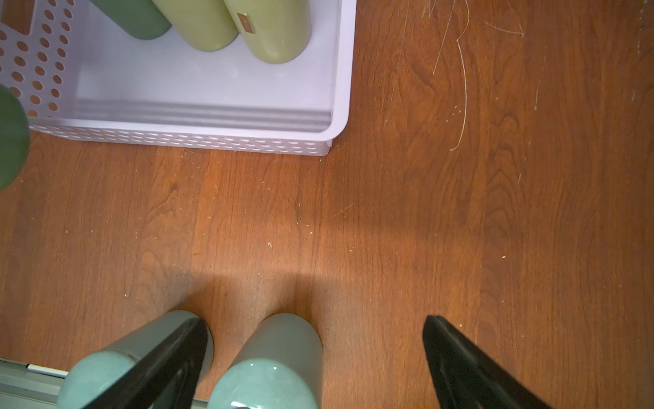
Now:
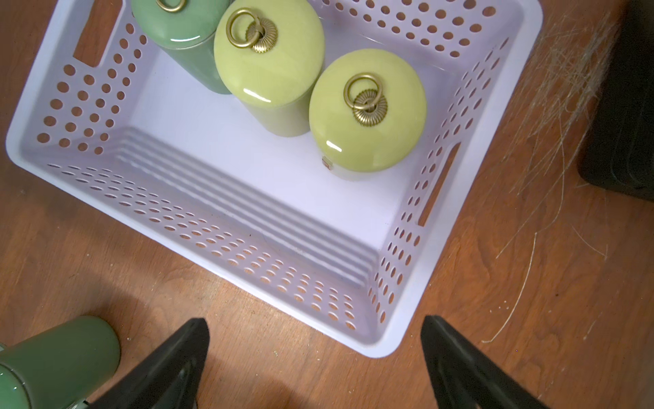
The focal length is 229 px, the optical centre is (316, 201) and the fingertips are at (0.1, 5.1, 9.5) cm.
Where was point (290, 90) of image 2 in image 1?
out of view
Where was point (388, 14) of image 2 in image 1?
out of view
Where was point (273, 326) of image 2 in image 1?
[258, 220]
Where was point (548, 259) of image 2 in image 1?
[477, 56]
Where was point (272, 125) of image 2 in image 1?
[199, 41]
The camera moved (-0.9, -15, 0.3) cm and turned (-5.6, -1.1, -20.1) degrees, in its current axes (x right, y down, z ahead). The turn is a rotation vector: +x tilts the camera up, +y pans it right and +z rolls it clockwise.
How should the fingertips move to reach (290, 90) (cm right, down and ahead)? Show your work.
Same point in image 1: out of view, so can't triangulate
Estimated depth ≈ 15.8 cm
Right of the camera ≈ -1.8 cm
Down from the camera ≈ -7.1 cm
Offset = (right, down, depth) − fingertips = (-1.8, -7.1, 15.8) − (0.1, 5.1, 9.5) = (-1.9, -12.2, 6.3) cm
Between the fingers? no
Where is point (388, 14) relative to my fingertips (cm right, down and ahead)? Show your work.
Same point in image 1: out of view, so can't triangulate
Estimated depth ≈ 20.5 cm
Right of the camera ≈ 6.5 cm
Down from the camera ≈ -15.6 cm
Offset = (right, down, depth) − fingertips = (6.5, -15.6, 20.5) − (0.1, 5.1, 9.5) = (6.4, -20.7, 11.0) cm
Between the fingers? no
